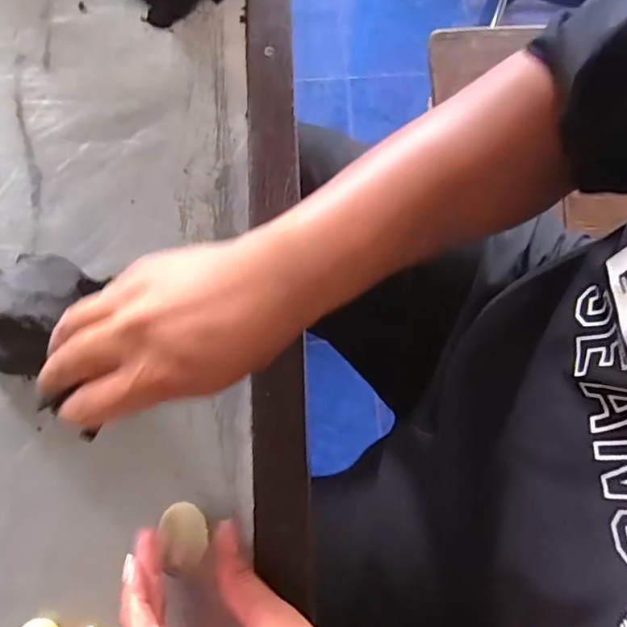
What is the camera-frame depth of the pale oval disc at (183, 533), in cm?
32.2
